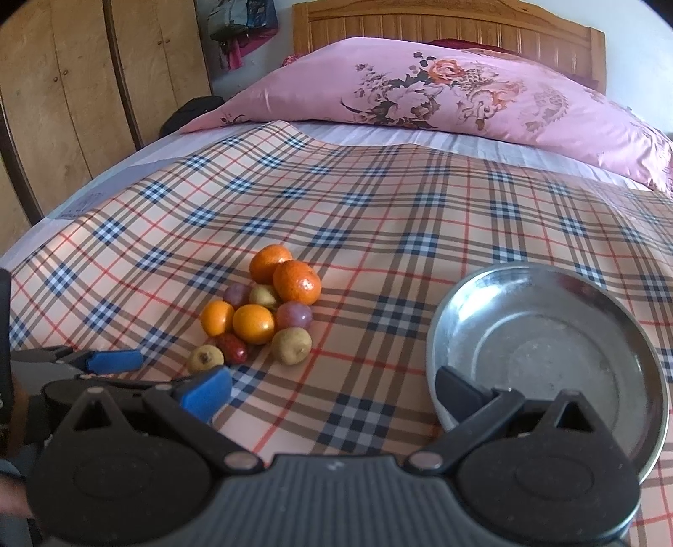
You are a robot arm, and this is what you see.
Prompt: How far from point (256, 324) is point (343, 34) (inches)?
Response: 81.5 in

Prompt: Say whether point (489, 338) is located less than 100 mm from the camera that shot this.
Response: No

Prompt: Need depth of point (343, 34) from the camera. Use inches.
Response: 57.9 in

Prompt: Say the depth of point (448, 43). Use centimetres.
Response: 123.7 cm

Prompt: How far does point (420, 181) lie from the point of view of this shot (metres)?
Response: 0.426 m

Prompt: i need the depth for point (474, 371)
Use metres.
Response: 0.209 m

